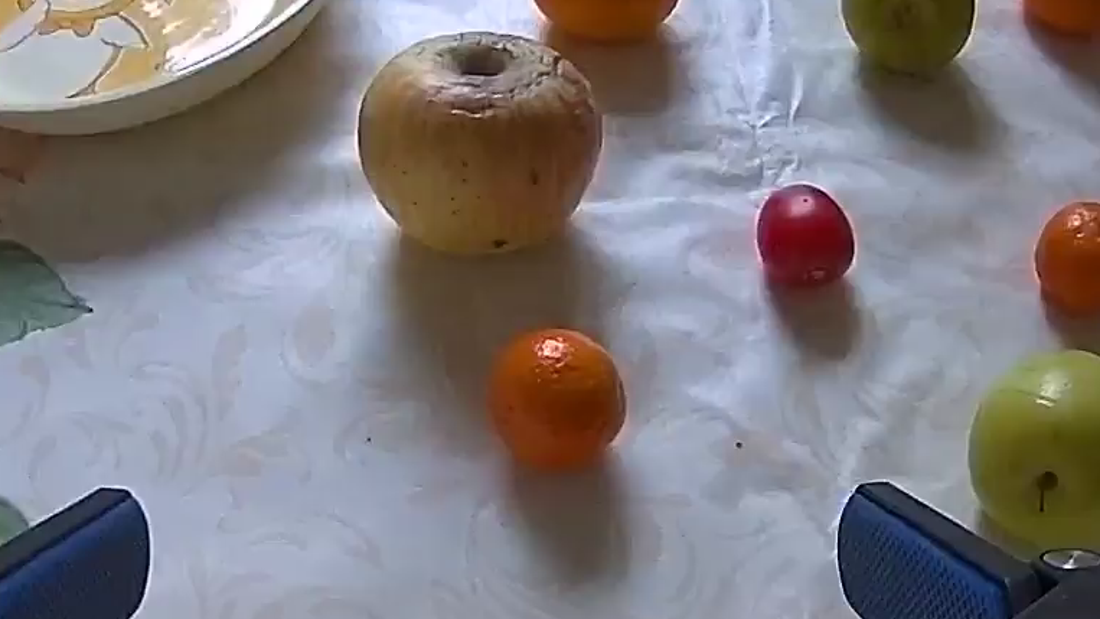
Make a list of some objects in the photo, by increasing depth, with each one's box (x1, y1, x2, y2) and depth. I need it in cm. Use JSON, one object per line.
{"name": "yellow red apple", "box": [358, 32, 601, 254], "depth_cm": 28.9}
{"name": "red cherry tomato", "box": [757, 185, 855, 287], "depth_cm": 31.2}

